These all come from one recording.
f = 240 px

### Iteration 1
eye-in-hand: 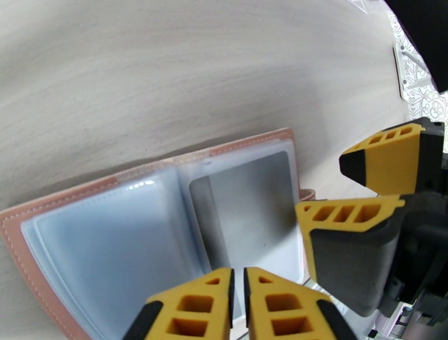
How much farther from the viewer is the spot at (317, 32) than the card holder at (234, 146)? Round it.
2 in
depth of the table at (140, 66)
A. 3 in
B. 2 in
A
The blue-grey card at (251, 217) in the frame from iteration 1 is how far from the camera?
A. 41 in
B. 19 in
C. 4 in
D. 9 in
C

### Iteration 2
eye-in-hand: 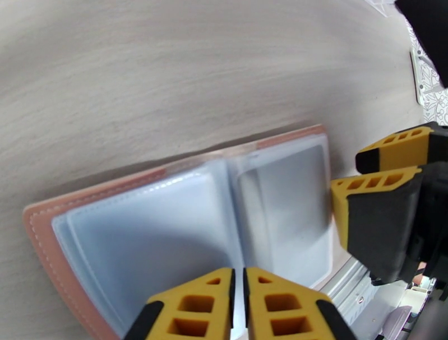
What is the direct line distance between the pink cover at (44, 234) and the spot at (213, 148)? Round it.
3 in
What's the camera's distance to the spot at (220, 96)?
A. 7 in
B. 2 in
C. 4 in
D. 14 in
C
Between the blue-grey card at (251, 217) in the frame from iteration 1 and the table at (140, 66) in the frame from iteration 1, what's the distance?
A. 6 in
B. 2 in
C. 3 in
C
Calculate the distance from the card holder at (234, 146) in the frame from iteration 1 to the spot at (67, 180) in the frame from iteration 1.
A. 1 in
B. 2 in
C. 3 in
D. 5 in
C
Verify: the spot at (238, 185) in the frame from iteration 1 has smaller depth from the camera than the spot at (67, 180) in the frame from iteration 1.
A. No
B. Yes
A
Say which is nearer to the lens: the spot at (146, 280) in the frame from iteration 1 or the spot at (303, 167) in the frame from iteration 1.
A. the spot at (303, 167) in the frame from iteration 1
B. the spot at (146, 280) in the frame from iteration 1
B
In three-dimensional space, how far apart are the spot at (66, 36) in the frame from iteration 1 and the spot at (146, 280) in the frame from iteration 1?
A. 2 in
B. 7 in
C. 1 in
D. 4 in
D
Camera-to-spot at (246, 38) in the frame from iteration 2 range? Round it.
4 in
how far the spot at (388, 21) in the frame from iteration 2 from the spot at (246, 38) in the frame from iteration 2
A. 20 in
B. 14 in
B
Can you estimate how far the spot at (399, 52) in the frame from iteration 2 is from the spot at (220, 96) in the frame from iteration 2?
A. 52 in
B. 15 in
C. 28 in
B
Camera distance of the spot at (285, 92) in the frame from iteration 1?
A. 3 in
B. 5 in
B
